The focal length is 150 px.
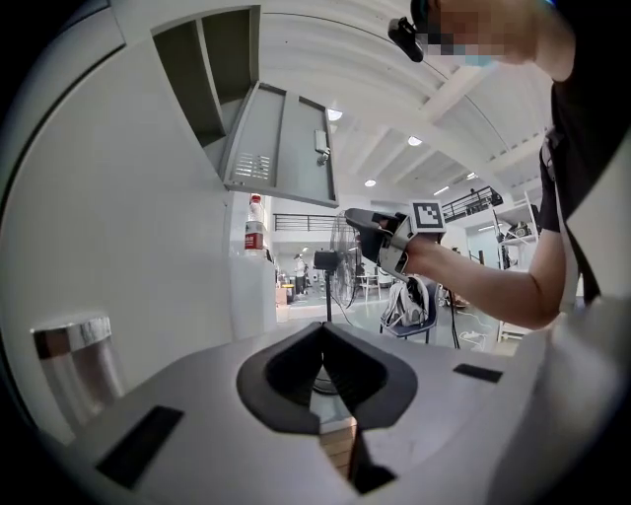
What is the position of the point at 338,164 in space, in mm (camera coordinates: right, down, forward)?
(706, -3158, 4880)

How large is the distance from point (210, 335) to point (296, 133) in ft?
1.57

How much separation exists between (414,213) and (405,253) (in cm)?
7.7

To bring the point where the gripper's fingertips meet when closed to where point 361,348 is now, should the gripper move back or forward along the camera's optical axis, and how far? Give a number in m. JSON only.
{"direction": "back", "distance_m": 0.042}

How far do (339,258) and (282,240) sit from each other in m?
4.98

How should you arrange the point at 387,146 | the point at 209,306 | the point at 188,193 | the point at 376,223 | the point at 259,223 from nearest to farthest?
1. the point at 188,193
2. the point at 209,306
3. the point at 376,223
4. the point at 259,223
5. the point at 387,146

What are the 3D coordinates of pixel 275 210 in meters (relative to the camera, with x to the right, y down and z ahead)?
(-1.772, -1.689, 5.825)

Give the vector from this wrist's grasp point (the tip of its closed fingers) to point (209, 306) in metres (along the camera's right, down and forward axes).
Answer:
(-0.156, 0.021, 0.059)

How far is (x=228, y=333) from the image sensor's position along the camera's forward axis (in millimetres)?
220

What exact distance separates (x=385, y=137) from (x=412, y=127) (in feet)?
11.49

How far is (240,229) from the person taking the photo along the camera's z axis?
46.2 cm

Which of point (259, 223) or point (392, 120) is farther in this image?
point (392, 120)

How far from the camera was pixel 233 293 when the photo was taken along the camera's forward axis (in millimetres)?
275

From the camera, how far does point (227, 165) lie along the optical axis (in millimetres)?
235

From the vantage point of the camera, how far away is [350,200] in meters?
6.28

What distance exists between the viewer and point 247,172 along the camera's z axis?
26.6 cm

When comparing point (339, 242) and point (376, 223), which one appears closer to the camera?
point (376, 223)

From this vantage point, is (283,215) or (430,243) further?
(283,215)

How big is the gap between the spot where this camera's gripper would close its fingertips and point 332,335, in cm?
2.0

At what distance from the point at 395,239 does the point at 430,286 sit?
125.6 cm

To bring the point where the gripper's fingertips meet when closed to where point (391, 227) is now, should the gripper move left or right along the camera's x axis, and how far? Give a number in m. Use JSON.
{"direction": "right", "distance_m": 0.133}

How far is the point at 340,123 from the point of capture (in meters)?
3.43

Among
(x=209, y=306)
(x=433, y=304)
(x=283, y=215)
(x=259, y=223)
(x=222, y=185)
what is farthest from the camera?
(x=283, y=215)

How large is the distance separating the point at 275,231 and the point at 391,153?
16.874 ft

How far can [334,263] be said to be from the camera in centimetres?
114.6

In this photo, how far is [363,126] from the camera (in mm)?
3482

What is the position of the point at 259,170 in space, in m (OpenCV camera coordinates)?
(-0.124, -0.172, 0.278)
